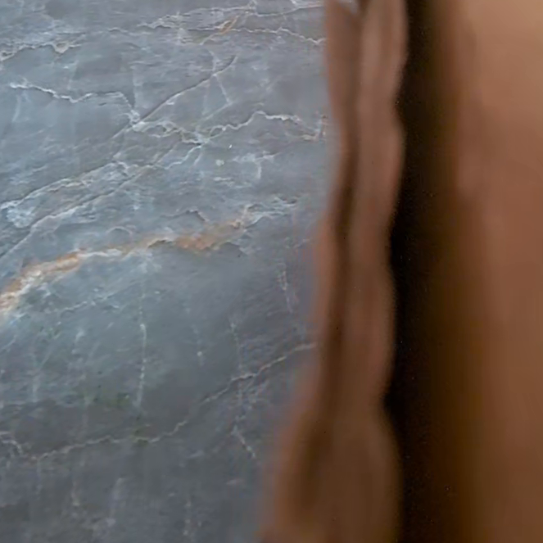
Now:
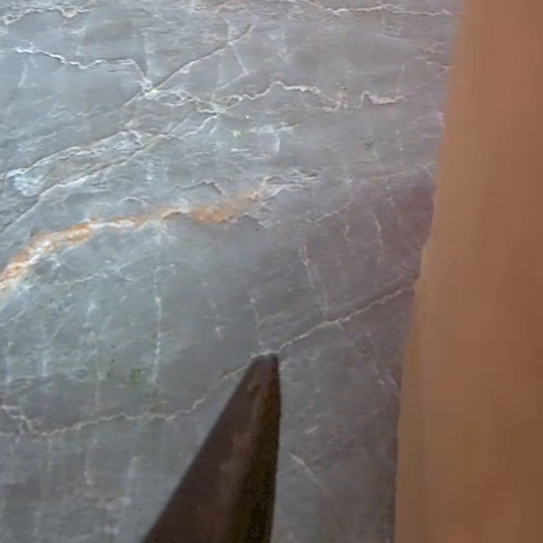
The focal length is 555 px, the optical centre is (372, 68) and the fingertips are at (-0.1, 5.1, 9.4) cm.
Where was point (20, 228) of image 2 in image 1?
[13, 258]
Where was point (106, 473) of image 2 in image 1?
[92, 495]
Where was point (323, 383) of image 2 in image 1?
[298, 405]
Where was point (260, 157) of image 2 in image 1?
[242, 185]
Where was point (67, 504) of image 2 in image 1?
[55, 526]
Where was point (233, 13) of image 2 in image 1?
[217, 45]
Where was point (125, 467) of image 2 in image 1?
[111, 488]
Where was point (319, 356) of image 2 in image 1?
[296, 378]
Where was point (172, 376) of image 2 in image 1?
[155, 400]
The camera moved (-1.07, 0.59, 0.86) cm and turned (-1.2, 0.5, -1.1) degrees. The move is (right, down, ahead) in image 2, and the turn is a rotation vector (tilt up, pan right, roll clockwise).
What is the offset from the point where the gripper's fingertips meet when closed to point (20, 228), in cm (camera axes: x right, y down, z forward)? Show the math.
Same point in image 1: (13, 258)
Lens distortion: small
Without the rotation = (13, 258) rotated by (1.2, -0.5, 1.1) degrees = (5, 239)
Disparity in x = 5 − 20 = -15 px
Pixels from centre = 5 − 372 = -367 px
Depth = (focal length × move right − pixels from centre × move ahead) / disparity = (555 × (-1.07) − (-367) × 0.86) / (-15) = (-593.85 − (-315.62)) / (-15) = -278.23 / (-15) = 18.5 cm
Right of the camera ≈ -11.8 cm
Down from the camera ≈ 5.0 cm
From the fingertips = (right, down, depth) − fingertips = (-11.8, 5.0, 18.5) − (-0.1, 5.1, 9.4) = (-11.7, -0.1, 9.1) cm
Between the fingers? no
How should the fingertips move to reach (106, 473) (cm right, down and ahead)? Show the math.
Same point in image 1: (92, 495)
Lens distortion: small
Without the rotation = (92, 495) rotated by (1.2, -0.5, 1.1) degrees = (82, 473)
Disparity in x = 82 − 106 = -24 px
Pixels from centre = 82 − 372 = -290 px
Depth = (focal length × move right − pixels from centre × move ahead) / disparity = (555 × (-1.07) − (-290) × 0.86) / (-24) = (-593.85 − (-249.4)) / (-24) = -344.45 / (-24) = 14.4 cm
Right of the camera ≈ -6.9 cm
Down from the camera ≈ 9.9 cm
From the fingertips = (right, down, depth) − fingertips = (-6.9, 9.9, 14.4) − (-0.1, 5.1, 9.4) = (-6.8, 4.8, 5.0) cm
Between the fingers? no
